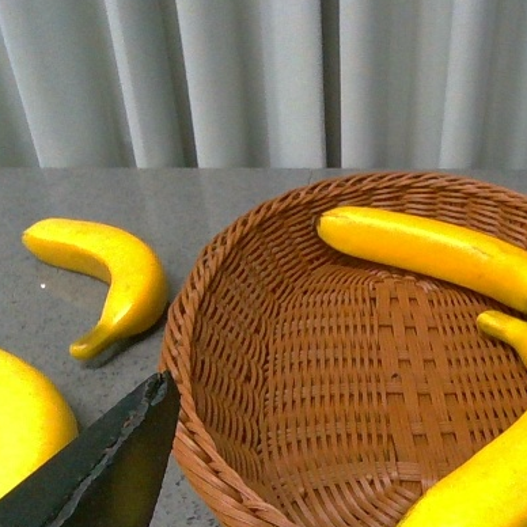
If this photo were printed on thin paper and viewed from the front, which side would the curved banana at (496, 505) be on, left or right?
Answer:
right
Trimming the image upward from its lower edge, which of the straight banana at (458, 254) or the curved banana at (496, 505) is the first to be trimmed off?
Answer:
the curved banana
